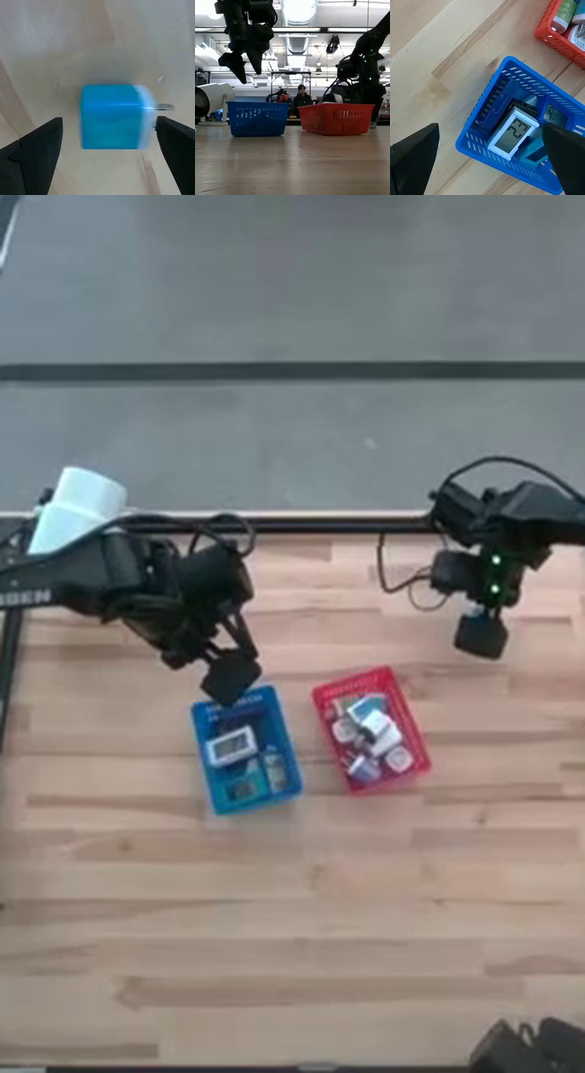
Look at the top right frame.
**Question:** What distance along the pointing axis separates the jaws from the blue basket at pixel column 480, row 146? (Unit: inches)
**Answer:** 3.4 in

